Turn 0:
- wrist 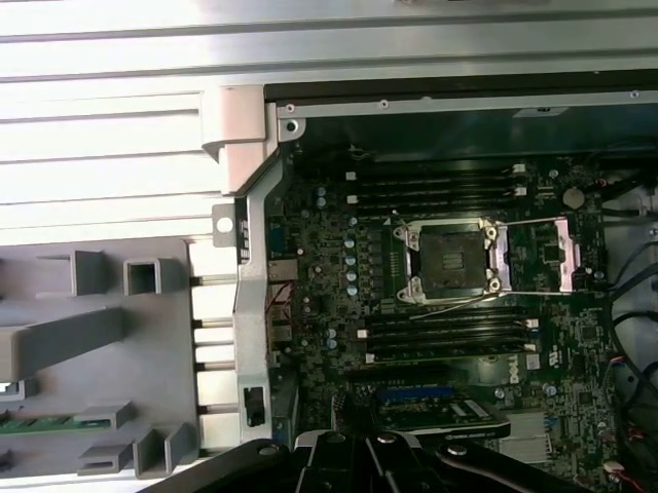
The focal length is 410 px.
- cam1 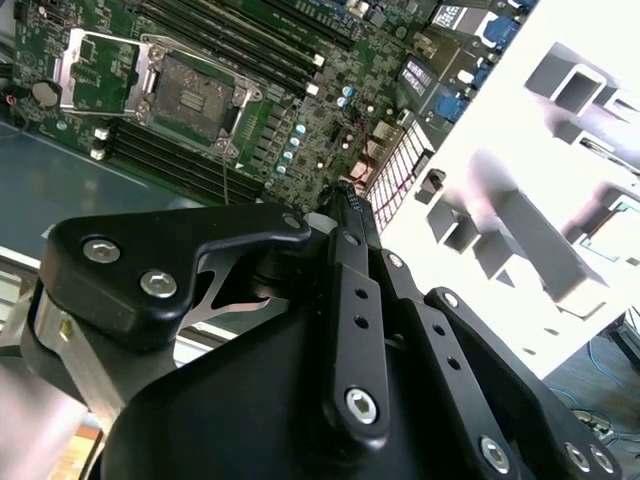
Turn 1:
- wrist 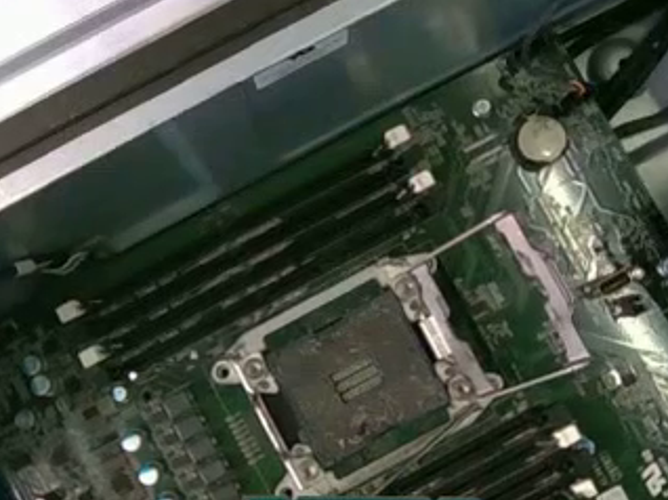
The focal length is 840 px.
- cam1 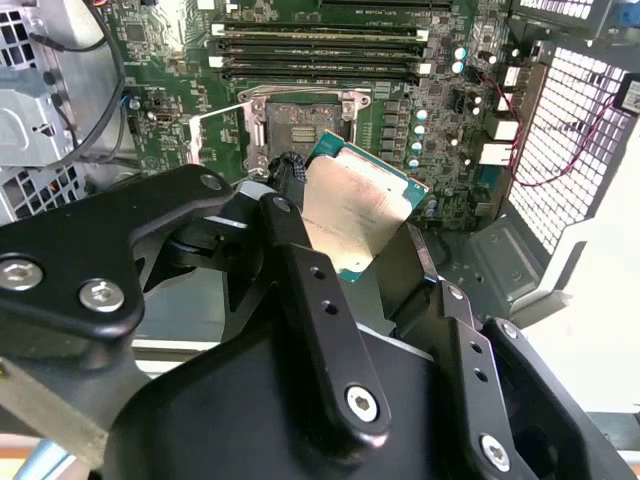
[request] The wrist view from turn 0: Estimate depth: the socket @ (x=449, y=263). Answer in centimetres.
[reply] About 36.2 cm.
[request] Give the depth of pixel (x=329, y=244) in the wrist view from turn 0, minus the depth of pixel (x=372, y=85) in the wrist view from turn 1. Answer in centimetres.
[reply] 5.3 cm.
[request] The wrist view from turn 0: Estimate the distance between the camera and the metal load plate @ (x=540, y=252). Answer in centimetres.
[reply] About 36.7 cm.
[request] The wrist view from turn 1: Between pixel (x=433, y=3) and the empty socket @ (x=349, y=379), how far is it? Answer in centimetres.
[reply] About 15.5 cm.
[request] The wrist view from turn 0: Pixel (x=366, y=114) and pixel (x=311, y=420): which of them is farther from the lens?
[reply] Pixel (x=311, y=420).
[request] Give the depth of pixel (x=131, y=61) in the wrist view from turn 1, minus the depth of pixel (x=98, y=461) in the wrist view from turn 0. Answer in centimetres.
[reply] -15.0 cm.
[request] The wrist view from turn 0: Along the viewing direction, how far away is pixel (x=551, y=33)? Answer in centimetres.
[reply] About 39.0 cm.
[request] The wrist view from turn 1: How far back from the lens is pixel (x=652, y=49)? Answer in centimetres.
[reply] About 36.6 cm.
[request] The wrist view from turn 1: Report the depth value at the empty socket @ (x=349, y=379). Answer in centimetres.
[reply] About 33.8 cm.
